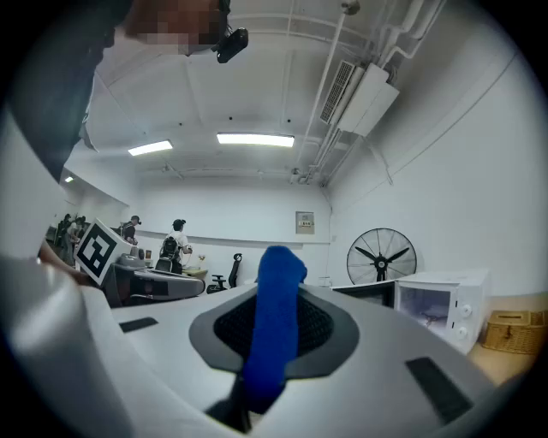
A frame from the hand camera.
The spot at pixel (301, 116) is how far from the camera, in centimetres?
approx. 187.2 centimetres
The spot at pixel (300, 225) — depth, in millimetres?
approx. 3018 millimetres
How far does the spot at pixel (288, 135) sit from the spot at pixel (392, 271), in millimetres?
approx. 2219 millimetres
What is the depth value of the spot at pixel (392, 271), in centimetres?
approx. 104.1 centimetres
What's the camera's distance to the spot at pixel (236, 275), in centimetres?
approx. 255.4 centimetres
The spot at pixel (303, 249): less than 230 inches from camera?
yep
